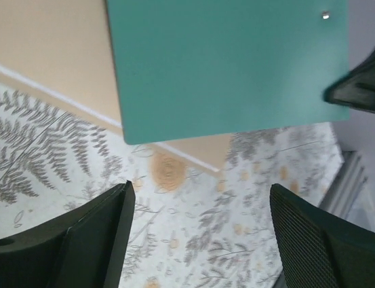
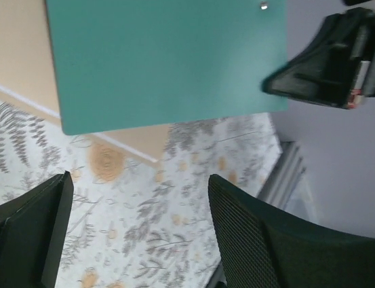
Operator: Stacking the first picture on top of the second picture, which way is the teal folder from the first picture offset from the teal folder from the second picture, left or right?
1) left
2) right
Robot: 2
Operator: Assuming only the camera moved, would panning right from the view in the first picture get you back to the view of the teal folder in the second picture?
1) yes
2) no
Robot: 1
